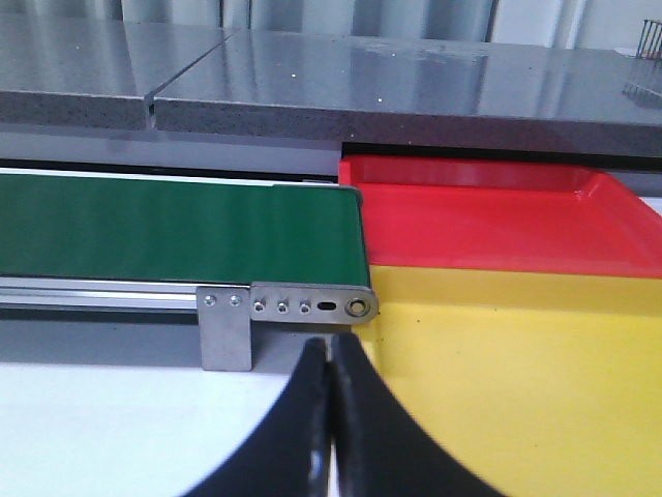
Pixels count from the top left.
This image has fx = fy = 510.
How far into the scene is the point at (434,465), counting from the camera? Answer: Maybe 6.7 cm.
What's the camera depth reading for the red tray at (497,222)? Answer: It's about 55.6 cm away.
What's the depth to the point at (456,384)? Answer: Approximately 34.4 cm.
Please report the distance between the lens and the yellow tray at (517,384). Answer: Looks like 34.6 cm.
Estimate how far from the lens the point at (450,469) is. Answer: About 6.6 cm.
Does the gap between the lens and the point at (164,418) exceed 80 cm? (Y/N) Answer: N.
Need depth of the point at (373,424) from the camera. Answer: It's 7.9 cm away.
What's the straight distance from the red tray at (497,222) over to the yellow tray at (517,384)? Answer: Estimated: 24.6 cm.
